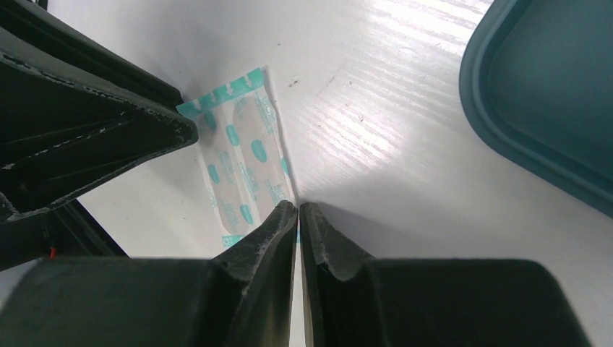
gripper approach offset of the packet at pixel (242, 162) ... 3.0 centimeters
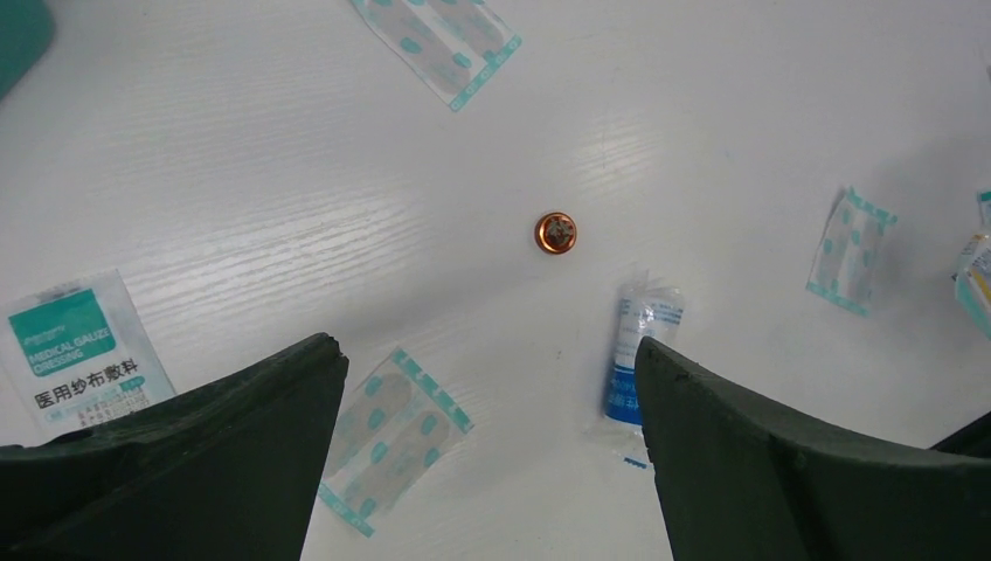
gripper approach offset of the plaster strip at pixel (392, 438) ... 3.2 centimeters
